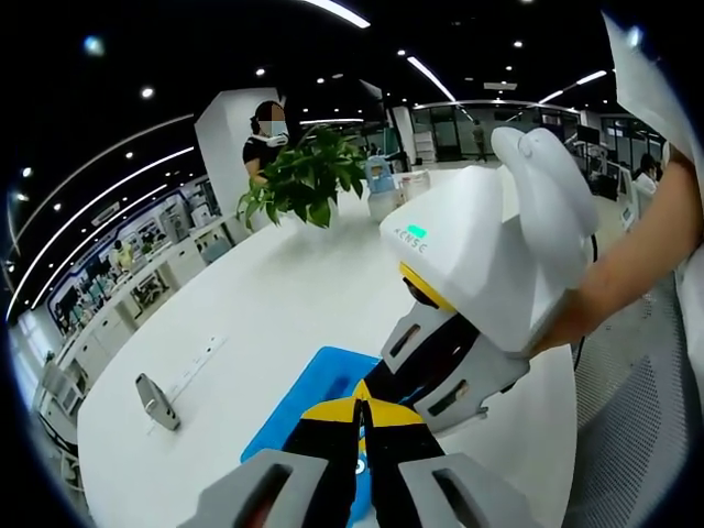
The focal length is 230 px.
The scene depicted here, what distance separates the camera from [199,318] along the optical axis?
0.49m

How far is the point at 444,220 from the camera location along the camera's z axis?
6.8cm

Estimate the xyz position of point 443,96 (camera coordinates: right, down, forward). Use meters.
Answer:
(1.887, -4.438, 3.945)

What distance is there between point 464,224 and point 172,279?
2.81 m

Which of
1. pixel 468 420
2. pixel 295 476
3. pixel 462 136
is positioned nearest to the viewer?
pixel 295 476

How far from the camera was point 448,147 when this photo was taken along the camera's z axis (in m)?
4.76

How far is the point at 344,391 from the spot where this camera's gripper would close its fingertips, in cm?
16.0

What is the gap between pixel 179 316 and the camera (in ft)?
1.75

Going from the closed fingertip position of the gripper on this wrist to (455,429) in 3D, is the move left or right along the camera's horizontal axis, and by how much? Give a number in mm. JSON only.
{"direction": "right", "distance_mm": 46}

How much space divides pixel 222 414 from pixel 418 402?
0.30 meters

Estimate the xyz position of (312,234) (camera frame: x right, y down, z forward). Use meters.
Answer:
(-0.160, -0.150, 0.701)

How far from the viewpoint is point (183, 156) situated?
3.07 meters

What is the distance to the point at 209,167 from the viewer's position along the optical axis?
7.785 ft

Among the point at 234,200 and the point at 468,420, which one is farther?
the point at 234,200

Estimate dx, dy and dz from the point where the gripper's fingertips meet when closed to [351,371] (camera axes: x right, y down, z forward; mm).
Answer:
(-19, 45, 144)

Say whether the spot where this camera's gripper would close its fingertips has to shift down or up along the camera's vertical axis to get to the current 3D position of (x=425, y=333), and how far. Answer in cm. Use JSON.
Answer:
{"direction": "up", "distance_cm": 2.8}

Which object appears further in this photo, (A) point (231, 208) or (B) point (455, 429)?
(A) point (231, 208)

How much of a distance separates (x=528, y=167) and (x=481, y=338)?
0.08 meters

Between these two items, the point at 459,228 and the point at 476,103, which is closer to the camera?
the point at 459,228

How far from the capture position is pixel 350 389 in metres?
0.26

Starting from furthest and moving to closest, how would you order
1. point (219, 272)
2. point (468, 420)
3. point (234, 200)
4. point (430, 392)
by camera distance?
point (234, 200), point (219, 272), point (430, 392), point (468, 420)

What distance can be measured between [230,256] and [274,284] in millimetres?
477

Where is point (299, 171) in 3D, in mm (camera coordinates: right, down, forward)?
(-156, -271, 500)

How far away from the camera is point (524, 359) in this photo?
82 mm

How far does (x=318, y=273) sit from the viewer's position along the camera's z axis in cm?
52.4

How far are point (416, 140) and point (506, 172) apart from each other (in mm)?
6151

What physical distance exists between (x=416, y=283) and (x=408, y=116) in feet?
20.19
